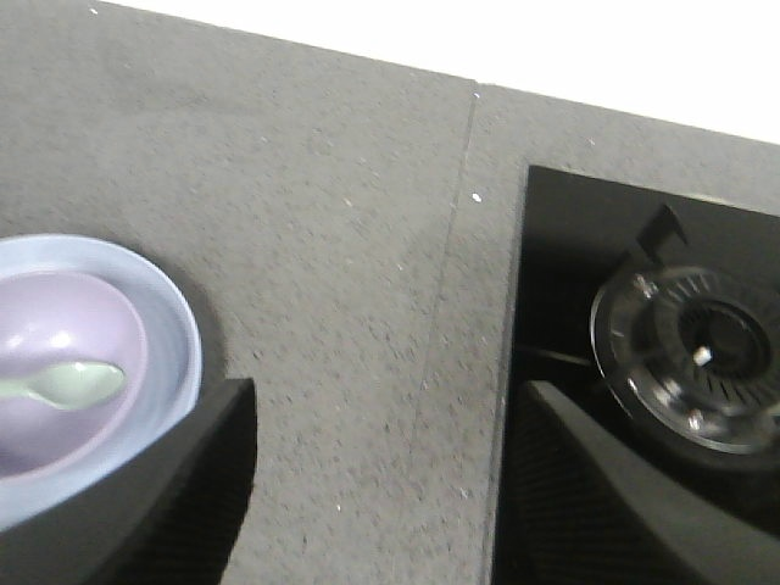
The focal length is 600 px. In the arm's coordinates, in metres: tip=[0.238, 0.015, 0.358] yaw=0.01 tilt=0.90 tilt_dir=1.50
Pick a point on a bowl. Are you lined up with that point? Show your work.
Bowl: at (166, 396)
Spot straight below the gripper: (329, 561)
Offset right in the picture ~ -0.112 m
Offset up in the picture ~ 0.095 m
Picture right, in the arm's axes = (cos(yaw), sin(yaw)) = (cos(0.01), sin(0.01)) = (1.000, 0.010)
Picture up, in the arm's axes = (-sin(yaw), cos(yaw)) = (-0.010, 1.000)
Move = offset right * picture right + offset up * picture up = -0.112 * (1.000, 0.010) + 0.095 * (-0.010, 1.000) = (-0.113, 0.094) m
New position = tip + move = (0.238, 0.015) + (-0.113, 0.094) = (0.125, 0.109) m
Distance to move = sqrt((-0.113)**2 + 0.094**2) = 0.147 m
Lined up (within 0.02 m)? 0.147 >= 0.02, so no
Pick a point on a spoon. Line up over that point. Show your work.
Spoon: at (71, 384)
Spot straight below the gripper: (329, 561)
Offset right in the picture ~ -0.171 m
Offset up in the picture ~ 0.100 m
Picture right, in the arm's axes = (cos(yaw), sin(yaw)) = (cos(0.01), sin(0.01)) = (1.000, 0.010)
Picture up, in the arm's axes = (-sin(yaw), cos(yaw)) = (-0.010, 1.000)
Move = offset right * picture right + offset up * picture up = -0.171 * (1.000, 0.010) + 0.100 * (-0.010, 1.000) = (-0.172, 0.098) m
New position = tip + move = (0.238, 0.015) + (-0.172, 0.098) = (0.066, 0.113) m
Distance to move = sqrt((-0.172)**2 + 0.098**2) = 0.198 m
Lined up before moving (within 0.02 m)? 0.198 >= 0.02, so no
